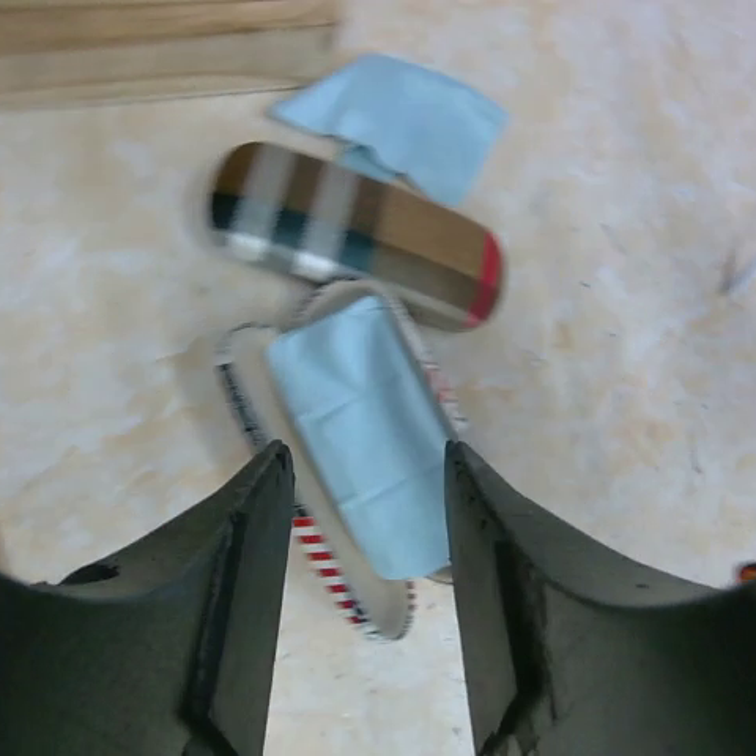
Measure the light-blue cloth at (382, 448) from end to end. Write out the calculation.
True size ≈ 13.7 cm
Opposite edges: (318, 320), (442, 567)
Size in pixels = √((442 − 318)² + (567 − 320)²) = 276 px
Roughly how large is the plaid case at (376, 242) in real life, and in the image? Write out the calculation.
True size ≈ 15.1 cm
Opposite edges: (214, 187), (499, 284)
Size in pixels = √((499 − 214)² + (284 − 187)²) = 301 px
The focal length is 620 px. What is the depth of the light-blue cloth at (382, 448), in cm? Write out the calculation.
Depth = focal length × true size ÷ size in pixels = 620 × 13.7 ÷ 276 = 30.8 cm
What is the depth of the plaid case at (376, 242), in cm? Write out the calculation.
Depth = focal length × true size ÷ size in pixels = 620 × 15.1 ÷ 301 = 31.1 cm
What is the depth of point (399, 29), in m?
0.366
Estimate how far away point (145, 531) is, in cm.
29.2
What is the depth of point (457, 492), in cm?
13.8
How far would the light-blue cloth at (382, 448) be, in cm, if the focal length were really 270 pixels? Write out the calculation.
Depth = focal length × true size ÷ size in pixels = 270 × 13.7 ÷ 276 = 13.4 cm
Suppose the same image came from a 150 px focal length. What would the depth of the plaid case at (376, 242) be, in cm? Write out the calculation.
Depth = focal length × true size ÷ size in pixels = 150 × 15.1 ÷ 301 = 7.5 cm
